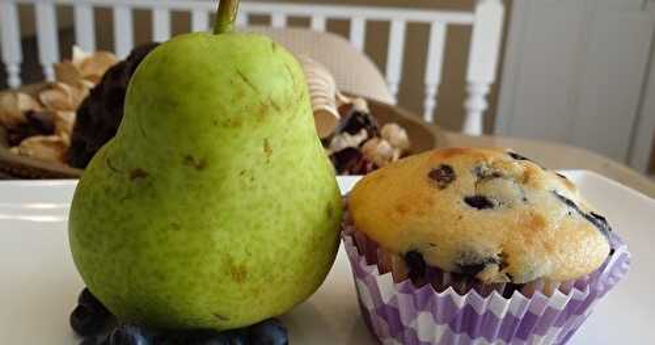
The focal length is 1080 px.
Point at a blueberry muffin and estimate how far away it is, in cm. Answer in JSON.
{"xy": [482, 217], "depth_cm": 29.7}
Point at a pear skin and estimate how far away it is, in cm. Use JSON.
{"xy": [208, 190], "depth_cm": 27.6}
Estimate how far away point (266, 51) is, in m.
0.278
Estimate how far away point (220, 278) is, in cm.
27.7
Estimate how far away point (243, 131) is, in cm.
27.6
